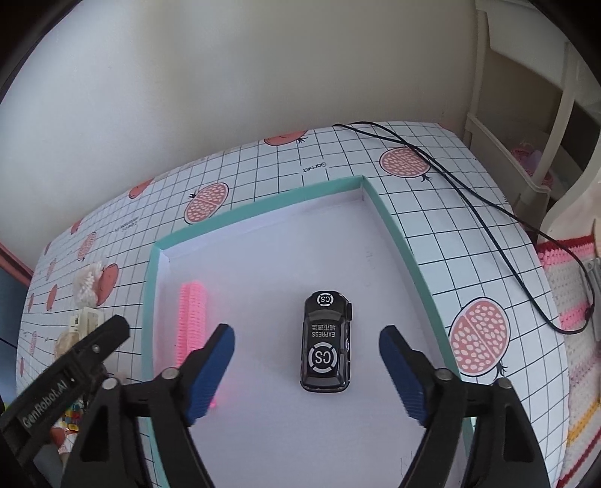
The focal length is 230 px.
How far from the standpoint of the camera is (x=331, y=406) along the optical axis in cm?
14.1

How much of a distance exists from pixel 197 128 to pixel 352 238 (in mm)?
359

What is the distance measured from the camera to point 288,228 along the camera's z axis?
221 millimetres

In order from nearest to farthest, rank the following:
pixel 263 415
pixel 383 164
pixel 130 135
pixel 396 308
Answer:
pixel 263 415 → pixel 396 308 → pixel 383 164 → pixel 130 135

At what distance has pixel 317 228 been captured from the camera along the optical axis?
216mm

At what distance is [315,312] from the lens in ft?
0.507

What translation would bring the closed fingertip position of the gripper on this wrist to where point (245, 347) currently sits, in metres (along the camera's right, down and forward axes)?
(-0.049, 0.030, 0.043)

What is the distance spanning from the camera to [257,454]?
128 mm

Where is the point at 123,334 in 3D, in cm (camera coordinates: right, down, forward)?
(-12.2, 4.7, 11.5)

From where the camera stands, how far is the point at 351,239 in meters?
0.204

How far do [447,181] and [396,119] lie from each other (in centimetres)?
20.4

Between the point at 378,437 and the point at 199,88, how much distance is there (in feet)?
1.645

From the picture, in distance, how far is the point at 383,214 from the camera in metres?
0.186

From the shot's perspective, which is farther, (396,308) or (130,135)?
(130,135)

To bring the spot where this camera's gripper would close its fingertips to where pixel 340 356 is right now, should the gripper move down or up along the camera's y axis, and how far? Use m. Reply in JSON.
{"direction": "down", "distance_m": 0.020}

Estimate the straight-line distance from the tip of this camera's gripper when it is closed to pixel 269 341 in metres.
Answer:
0.057

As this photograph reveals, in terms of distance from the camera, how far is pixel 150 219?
11.38 inches

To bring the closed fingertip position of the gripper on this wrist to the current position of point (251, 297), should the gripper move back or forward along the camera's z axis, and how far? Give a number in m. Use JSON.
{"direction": "forward", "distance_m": 0.064}

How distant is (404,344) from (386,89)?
40.4cm

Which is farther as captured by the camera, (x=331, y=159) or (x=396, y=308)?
(x=331, y=159)

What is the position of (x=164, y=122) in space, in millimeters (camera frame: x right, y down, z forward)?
(-263, -268, 313)

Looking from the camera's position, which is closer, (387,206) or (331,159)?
(387,206)

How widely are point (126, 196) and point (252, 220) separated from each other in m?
0.351

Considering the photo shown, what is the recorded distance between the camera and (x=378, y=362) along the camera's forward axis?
15.1 cm

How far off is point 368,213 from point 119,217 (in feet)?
1.382

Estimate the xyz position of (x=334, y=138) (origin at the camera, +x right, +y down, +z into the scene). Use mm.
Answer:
(42, -181, 295)

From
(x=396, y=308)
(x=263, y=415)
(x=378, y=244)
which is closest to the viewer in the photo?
(x=263, y=415)
